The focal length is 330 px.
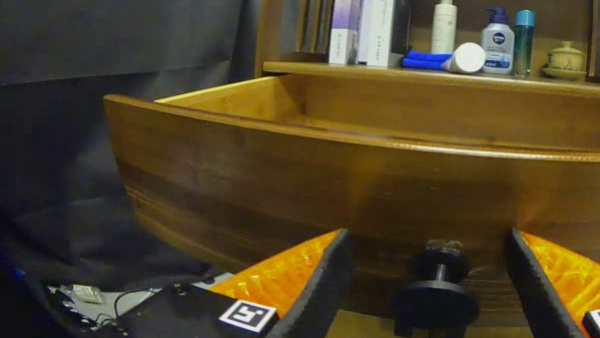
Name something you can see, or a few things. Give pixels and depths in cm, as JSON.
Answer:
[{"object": "small white-and-blue bottle", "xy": [498, 42], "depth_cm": 44.6}, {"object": "brown wooden drawer", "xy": [453, 200], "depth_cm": 12.9}, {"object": "wooden countertop", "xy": [473, 79], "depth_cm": 29.9}, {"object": "little ceramic pot", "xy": [565, 59], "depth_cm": 40.2}, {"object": "white pump bottle", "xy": [445, 17], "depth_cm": 47.8}]

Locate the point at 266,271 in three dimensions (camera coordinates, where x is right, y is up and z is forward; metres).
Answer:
(-0.016, -0.046, 0.125)

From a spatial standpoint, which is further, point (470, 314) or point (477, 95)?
point (477, 95)

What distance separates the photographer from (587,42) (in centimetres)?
42.7

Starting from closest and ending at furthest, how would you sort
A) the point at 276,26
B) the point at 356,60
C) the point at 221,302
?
the point at 221,302, the point at 276,26, the point at 356,60

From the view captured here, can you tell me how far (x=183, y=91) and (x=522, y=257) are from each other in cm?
94.5

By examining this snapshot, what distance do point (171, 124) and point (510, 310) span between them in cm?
22.8

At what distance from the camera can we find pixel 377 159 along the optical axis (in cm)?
13.7

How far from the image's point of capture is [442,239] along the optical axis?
0.459 ft

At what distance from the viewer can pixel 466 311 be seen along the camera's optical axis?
11.1 centimetres

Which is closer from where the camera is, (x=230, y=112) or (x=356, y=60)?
(x=230, y=112)

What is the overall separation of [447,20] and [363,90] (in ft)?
0.773

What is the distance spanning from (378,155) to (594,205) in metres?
0.102

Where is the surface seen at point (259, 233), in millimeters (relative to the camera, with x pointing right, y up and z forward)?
(-26, -42, 190)

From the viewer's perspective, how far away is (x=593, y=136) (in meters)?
0.316

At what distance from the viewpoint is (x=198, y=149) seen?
0.187 metres

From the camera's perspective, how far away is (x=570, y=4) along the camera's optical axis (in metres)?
0.415

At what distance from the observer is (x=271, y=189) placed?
0.171 metres
